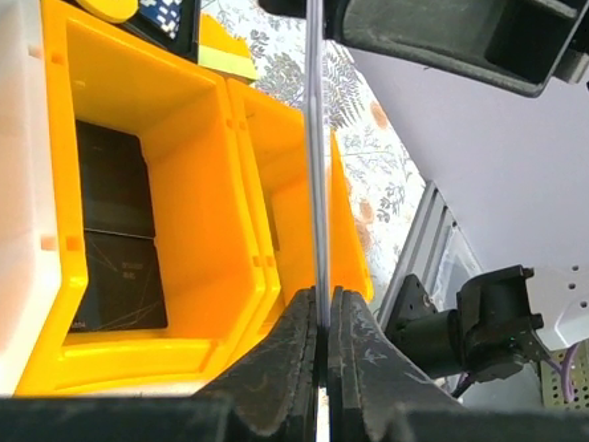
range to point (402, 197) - 71.5 centimeters
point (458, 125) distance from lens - 75.9 centimeters
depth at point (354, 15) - 11.4 centimeters
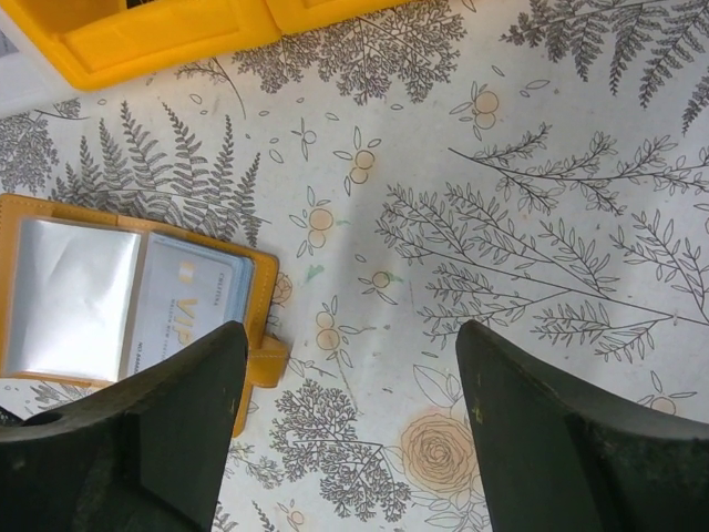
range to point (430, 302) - 22.7 centimeters
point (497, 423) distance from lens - 10.7 centimeters
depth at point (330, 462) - 25.0 centimeters
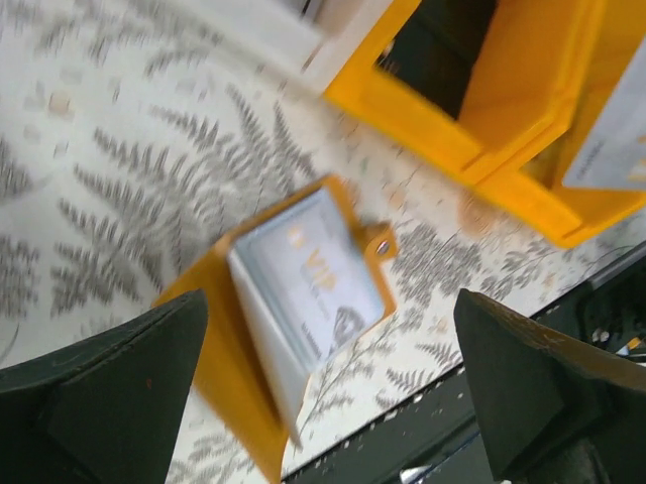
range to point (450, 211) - 32.0 centimeters
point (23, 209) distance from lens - 20.2 centimeters
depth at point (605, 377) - 7.1 centimeters
